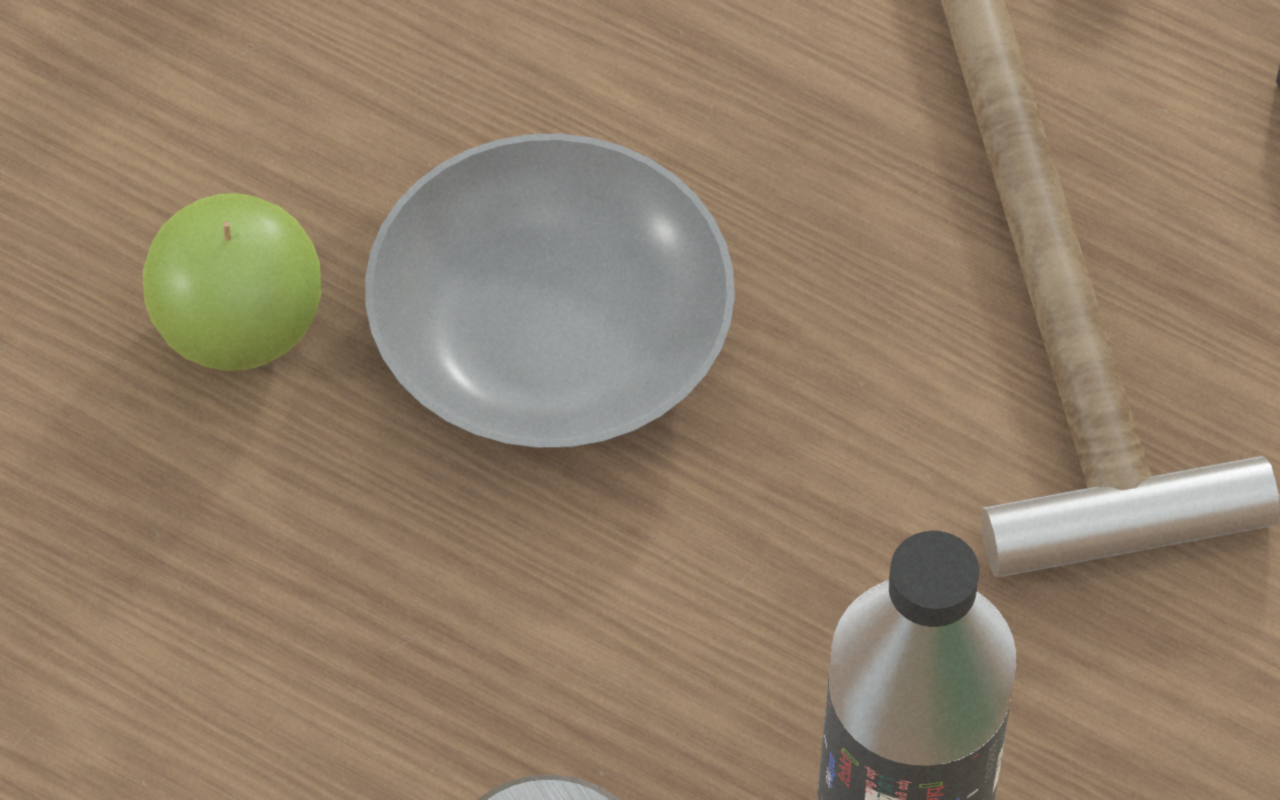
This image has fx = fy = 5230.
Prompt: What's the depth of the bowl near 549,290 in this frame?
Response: ~2.05 m

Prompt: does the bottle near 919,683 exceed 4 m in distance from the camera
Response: no

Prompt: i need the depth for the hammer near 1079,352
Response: ~2.01 m

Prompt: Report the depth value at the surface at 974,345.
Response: ~2.04 m

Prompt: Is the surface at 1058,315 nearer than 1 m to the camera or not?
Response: no

